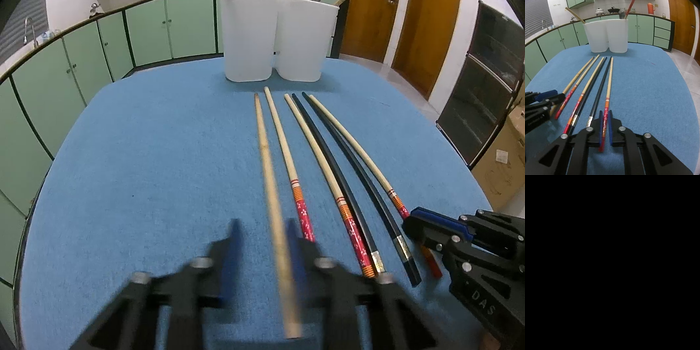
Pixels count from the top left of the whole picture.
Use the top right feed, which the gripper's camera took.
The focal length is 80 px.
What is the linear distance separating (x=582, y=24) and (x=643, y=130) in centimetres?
236.5

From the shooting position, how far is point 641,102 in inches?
5.34

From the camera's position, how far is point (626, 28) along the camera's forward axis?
209 millimetres

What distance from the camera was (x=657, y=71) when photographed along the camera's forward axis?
194mm

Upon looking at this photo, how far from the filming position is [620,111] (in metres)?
0.129

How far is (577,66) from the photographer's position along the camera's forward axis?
23.7 cm

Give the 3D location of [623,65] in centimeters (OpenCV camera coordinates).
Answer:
(3.0, -6.1, 21.9)

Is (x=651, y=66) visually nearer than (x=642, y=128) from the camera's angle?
No

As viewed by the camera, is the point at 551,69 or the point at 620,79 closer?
the point at 620,79

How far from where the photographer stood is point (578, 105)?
137 mm

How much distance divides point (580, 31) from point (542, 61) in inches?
46.29

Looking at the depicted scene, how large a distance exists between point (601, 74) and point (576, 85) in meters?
0.064

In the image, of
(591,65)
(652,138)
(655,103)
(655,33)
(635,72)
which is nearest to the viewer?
(652,138)

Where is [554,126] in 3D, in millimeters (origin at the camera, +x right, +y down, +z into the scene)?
(-105, 70, 111)

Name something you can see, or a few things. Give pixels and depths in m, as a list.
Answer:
- pale shaft (610, 79): 0.176 m

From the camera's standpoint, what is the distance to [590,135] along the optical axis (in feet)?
0.215

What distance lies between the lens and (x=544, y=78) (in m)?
0.225

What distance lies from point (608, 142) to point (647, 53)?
29.7 cm
